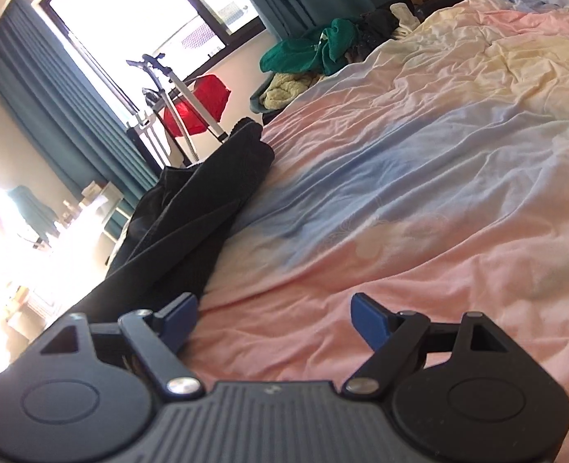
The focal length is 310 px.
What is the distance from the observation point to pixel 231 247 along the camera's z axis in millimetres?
469

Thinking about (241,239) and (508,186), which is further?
(241,239)

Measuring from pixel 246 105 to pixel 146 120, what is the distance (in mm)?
805

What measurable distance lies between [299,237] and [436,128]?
247 mm

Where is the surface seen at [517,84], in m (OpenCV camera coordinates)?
(0.366, -0.224, 0.331)

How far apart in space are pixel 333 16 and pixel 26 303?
7.202 feet

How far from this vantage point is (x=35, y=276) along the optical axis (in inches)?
44.85

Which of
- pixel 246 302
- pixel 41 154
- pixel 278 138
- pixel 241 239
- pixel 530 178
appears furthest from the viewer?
pixel 41 154

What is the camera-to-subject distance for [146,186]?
6.621 feet

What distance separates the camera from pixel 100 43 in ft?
5.202

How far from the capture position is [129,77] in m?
1.788

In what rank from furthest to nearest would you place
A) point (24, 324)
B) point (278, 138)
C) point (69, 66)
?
point (69, 66) > point (24, 324) > point (278, 138)

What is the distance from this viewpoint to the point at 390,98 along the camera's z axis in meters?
0.528

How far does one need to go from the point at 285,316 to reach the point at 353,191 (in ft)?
0.605

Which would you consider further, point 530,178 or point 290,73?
point 290,73

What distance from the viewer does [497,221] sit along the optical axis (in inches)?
8.94

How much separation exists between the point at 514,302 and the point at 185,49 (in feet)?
7.109

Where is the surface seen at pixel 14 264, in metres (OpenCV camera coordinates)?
(-1.486, 0.195, 1.187)

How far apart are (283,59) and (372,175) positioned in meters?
1.370

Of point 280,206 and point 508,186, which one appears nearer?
point 508,186

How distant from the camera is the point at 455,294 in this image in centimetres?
21.9

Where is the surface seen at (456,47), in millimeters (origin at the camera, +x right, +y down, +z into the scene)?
(368, -384, 484)

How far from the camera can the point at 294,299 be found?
324 millimetres
